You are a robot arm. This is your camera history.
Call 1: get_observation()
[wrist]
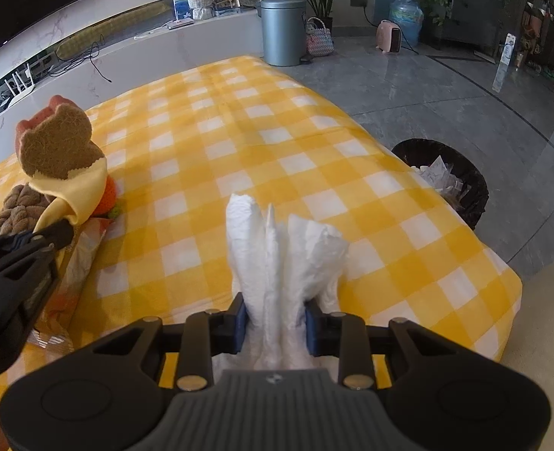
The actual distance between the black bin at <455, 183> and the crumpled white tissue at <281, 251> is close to 21.6 inches.
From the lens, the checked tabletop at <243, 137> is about 11.0 inches away.
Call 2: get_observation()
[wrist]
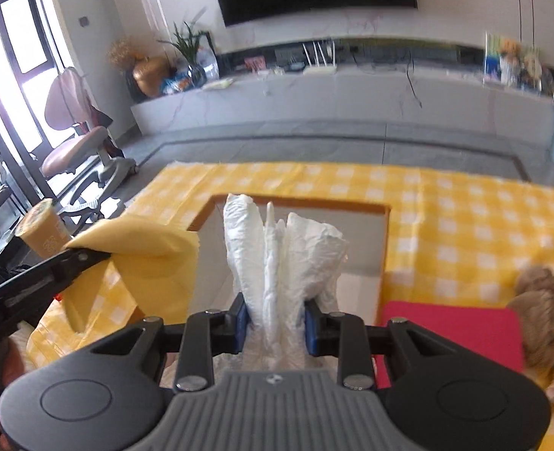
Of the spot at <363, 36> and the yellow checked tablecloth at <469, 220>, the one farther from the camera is the spot at <363, 36>.
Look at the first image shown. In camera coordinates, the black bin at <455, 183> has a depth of 19.9 inches.
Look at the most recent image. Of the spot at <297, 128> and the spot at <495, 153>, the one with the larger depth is the spot at <297, 128>.
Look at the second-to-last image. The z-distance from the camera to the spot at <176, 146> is 11.0 inches.
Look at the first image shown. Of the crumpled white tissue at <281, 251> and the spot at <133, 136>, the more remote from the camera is the spot at <133, 136>.
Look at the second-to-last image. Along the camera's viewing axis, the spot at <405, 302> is 6.6 inches out.
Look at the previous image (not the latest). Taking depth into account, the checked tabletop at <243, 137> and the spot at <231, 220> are 7.1 inches apart.
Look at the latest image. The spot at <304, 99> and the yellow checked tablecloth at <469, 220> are 53.7 inches apart.
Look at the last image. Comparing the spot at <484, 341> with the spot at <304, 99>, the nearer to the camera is the spot at <484, 341>.
